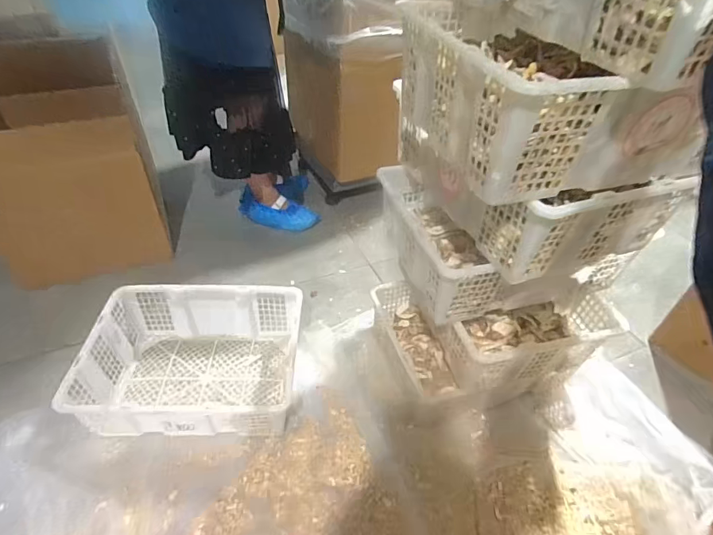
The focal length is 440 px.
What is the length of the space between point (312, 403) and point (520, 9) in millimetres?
883

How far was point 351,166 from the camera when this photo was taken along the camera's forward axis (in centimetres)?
157.9

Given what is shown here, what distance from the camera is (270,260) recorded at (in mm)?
1520

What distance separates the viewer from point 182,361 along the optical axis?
1.15 m

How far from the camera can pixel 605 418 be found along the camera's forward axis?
3.408 ft

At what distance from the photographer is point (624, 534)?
2.828ft

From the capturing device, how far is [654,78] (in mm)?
437

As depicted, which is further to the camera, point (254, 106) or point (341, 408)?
point (254, 106)

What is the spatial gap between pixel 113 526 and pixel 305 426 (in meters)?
0.41

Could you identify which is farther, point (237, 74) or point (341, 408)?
point (237, 74)

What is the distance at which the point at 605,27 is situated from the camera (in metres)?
0.47

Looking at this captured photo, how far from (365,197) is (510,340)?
0.91 meters

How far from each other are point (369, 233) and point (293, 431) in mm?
776

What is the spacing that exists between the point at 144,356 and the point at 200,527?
19.34 inches

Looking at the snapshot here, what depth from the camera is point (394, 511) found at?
88.0 centimetres

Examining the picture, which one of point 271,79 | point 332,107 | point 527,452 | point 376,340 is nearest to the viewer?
point 527,452

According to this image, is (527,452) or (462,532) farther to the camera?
(527,452)

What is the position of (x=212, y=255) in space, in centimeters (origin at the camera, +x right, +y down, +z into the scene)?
(-48.8, -4.2, 147.9)

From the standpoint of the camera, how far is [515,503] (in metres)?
0.88

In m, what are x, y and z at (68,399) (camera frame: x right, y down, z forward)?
(-0.621, 0.285, 0.945)

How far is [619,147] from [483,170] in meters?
0.18

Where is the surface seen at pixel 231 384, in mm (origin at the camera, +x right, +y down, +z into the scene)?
(-313, 294, 1097)

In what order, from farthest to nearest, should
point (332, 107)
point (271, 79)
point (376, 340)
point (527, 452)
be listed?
1. point (332, 107)
2. point (271, 79)
3. point (376, 340)
4. point (527, 452)
